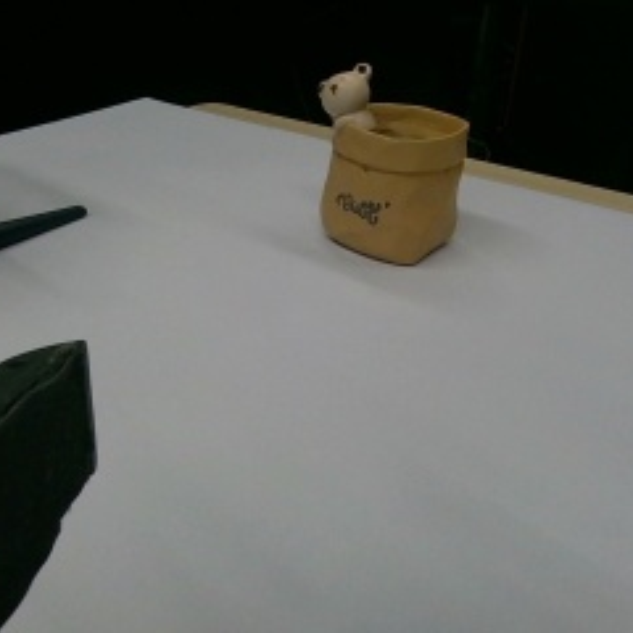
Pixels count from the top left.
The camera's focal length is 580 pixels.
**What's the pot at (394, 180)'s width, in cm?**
7.6 cm

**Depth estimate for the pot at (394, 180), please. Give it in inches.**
12.5 in

